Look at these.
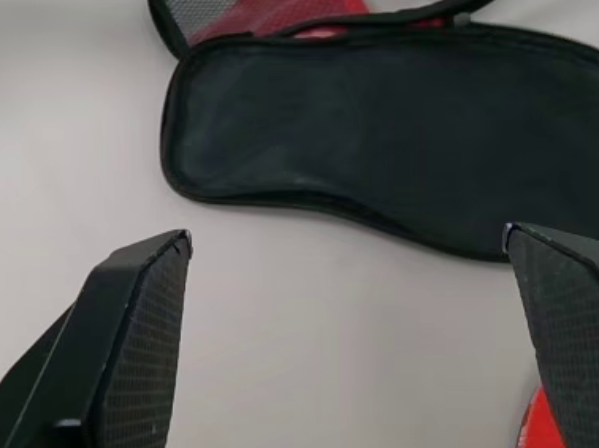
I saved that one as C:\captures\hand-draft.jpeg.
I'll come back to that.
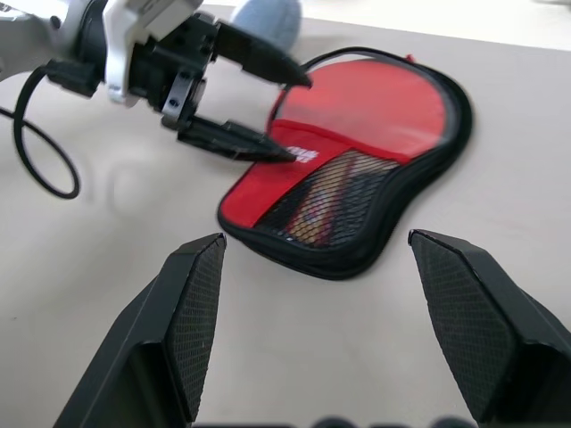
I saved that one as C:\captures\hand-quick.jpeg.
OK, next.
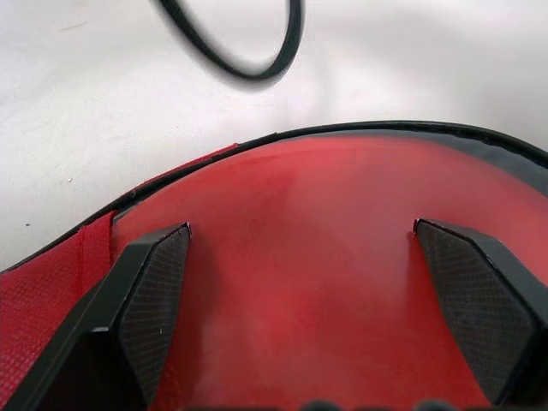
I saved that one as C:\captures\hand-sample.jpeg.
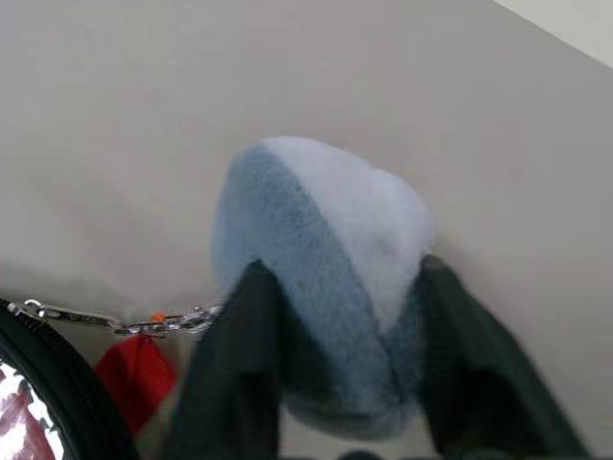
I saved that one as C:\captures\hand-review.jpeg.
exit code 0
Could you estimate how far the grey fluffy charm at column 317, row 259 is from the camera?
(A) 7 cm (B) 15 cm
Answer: (A)
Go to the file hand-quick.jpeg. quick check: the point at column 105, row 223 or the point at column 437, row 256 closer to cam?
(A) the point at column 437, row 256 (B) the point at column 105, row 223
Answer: (A)
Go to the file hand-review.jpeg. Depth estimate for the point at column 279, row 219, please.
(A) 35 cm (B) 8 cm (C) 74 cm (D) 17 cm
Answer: (B)
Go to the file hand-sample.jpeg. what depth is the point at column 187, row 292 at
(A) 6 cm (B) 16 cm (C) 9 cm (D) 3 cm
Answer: (C)
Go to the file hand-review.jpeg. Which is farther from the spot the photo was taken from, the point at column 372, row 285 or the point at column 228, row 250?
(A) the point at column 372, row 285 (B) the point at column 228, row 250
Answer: (B)
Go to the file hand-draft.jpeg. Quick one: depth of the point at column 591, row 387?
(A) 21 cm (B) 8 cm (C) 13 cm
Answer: (B)
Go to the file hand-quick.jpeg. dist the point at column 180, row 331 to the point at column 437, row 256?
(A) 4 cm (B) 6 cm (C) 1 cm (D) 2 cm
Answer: (B)
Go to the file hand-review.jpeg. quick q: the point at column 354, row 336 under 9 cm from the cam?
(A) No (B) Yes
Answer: (B)
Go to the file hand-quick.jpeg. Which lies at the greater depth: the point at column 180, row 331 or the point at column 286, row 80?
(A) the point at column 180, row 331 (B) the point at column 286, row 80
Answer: (B)
